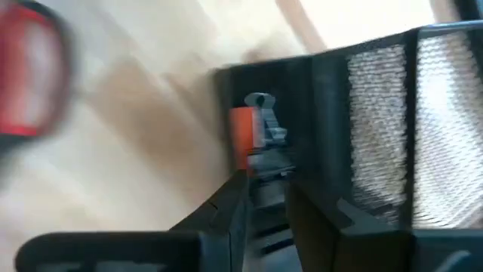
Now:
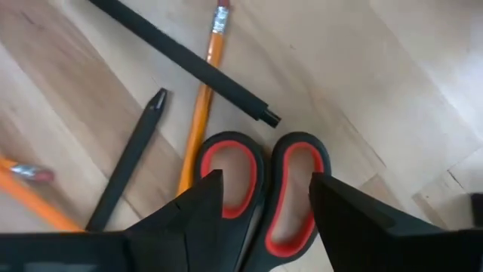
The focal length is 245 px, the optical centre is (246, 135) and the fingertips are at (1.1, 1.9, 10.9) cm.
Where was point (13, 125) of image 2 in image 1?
out of view
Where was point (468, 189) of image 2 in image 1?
[210, 65]
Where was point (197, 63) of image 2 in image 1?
out of view
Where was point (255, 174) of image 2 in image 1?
out of view
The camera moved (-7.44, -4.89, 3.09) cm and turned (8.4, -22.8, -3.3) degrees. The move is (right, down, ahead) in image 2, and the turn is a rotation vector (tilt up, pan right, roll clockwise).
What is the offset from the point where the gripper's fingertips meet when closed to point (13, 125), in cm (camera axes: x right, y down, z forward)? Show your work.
Same point in image 1: out of view, so can't triangulate
Depth by eye ≈ 14.5 cm
Right of the camera ≈ -14.0 cm
Down from the camera ≈ -0.6 cm
From the fingertips = (right, down, depth) - fingertips = (-14.0, -0.6, 14.5) - (1.1, 1.9, 10.9) = (-15.1, -2.5, 3.6) cm
Between the fingers? no
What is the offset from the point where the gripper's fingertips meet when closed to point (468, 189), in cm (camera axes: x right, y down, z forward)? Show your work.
Same point in image 1: (210, 65)
Lens distortion: small
With the camera's turn undone = (210, 65) rotated by (-8.4, 22.8, 3.3) degrees = (312, 103)
Parallax in x = 312 - 468 = -156 px
Pixels from centre = 312 - 246 = 66 px
Depth = (focal length * move right - pixels from centre * move ahead) / parallax = (245 * (-7.44) - 66 * 3.09) / (-156) = (-1822.8 - 203.94) / (-156) = -2026.74 / (-156) = 13.0 cm
Right of the camera = (x - centre x) * depth / focal length = (468 - 246) * 13.0 / 245 = 11.8 cm
Down from the camera = (y - centre y) * depth / focal length = (189 - 135) * 13.0 / 245 = 2.9 cm
From the fingertips = (right, down, depth) - fingertips = (11.8, 2.9, 13.0) - (1.1, 1.9, 10.9) = (10.7, 1.0, 2.1) cm
Between the fingers? no
